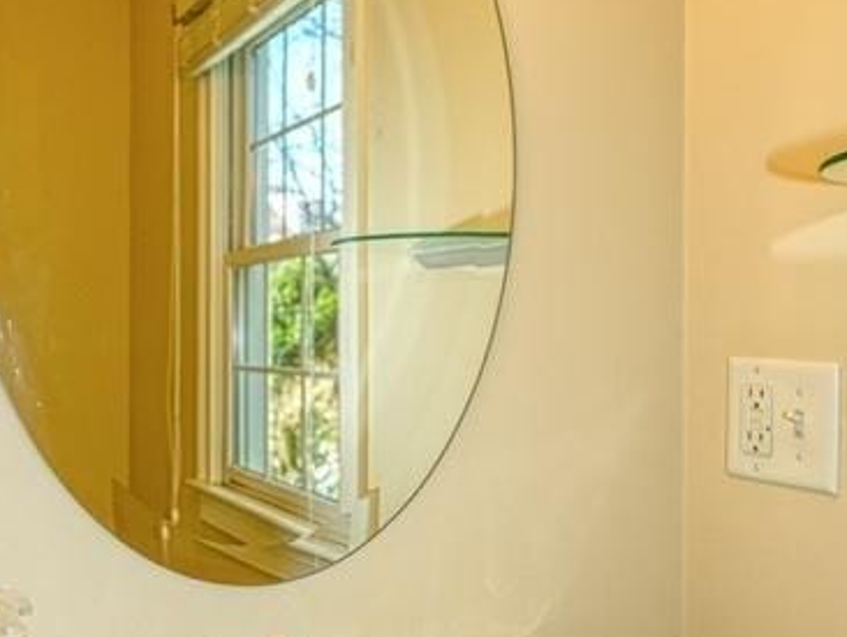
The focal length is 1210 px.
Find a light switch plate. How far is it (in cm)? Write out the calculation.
Location: (785, 422)
Edge pixels: (757, 357), (813, 492)
Apparent size = √((813 − 757)² + (492 − 357)²) = 146 px
Actual size ≈ 13.4 cm
Depth = focal length × actual size ÷ apparent size = 1210 × 13.4 ÷ 146 = 111.1 cm
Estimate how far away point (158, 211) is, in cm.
103.6
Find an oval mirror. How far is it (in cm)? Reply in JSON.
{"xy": [230, 140], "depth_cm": 106.0}
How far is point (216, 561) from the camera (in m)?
1.031
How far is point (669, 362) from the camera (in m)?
1.232
